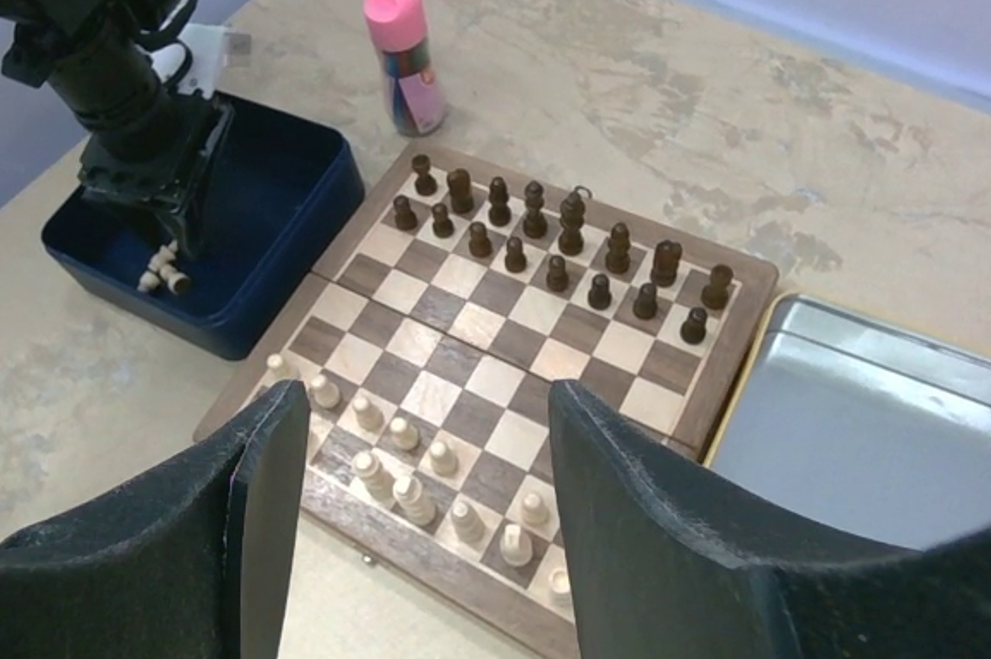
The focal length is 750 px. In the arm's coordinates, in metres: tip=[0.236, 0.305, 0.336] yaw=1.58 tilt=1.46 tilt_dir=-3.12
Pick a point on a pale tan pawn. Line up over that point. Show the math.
Pale tan pawn: at (418, 507)
Spot straight below the gripper: (518, 641)
Offset right in the image ≈ -0.050 m
Offset up in the image ≈ 0.068 m
Image right, in the arm's axes = (cos(yaw), sin(yaw)) = (cos(1.58), sin(1.58)) = (-0.009, 1.000)
Image up, in the arm's axes = (-sin(yaw), cos(yaw)) = (-1.000, -0.009)
Move = offset right × image right + offset up × image up = -0.050 × (-0.009, 1.000) + 0.068 × (-1.000, -0.009) = (-0.068, -0.051) m
New position = tip + move = (0.236, 0.305) + (-0.068, -0.051) = (0.168, 0.254) m
Distance to move = √((-0.068)² + (-0.051)²) = 0.085 m
Lined up before the move (within 0.02 m)? 0.085 ≥ 0.02, so no
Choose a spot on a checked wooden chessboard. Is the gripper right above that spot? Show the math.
Checked wooden chessboard: at (443, 335)
Spot straight below the gripper: (518, 641)
Offset right in the image ≈ -0.037 m
Offset up in the image ≈ 0.190 m
Image right, in the arm's axes = (cos(yaw), sin(yaw)) = (cos(1.58), sin(1.58)) = (-0.009, 1.000)
Image up, in the arm's axes = (-sin(yaw), cos(yaw)) = (-1.000, -0.009)
Move = offset right × image right + offset up × image up = -0.037 × (-0.009, 1.000) + 0.190 × (-1.000, -0.009) = (-0.190, -0.039) m
New position = tip + move = (0.236, 0.305) + (-0.190, -0.039) = (0.046, 0.266) m
Distance to move = √((-0.190)² + (-0.039)²) = 0.194 m
Lined up (within 0.02 m)? 0.194 ≥ 0.02, so no
